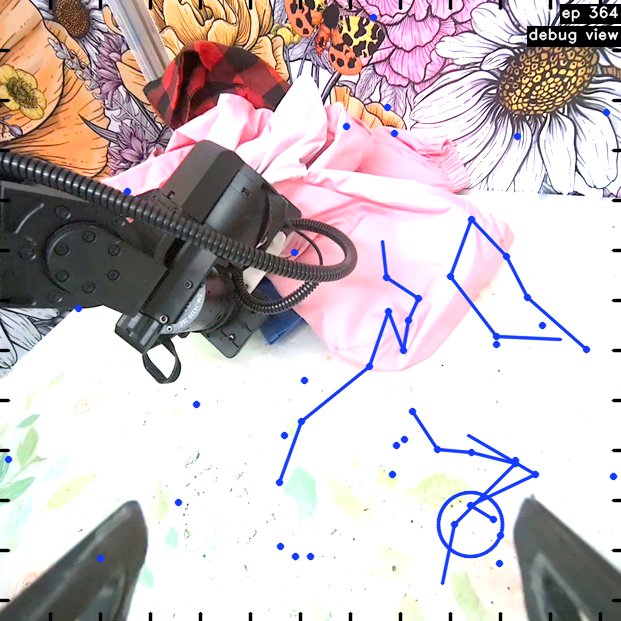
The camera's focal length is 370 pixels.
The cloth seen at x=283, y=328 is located 35.3 cm from the end effector's fingertips.
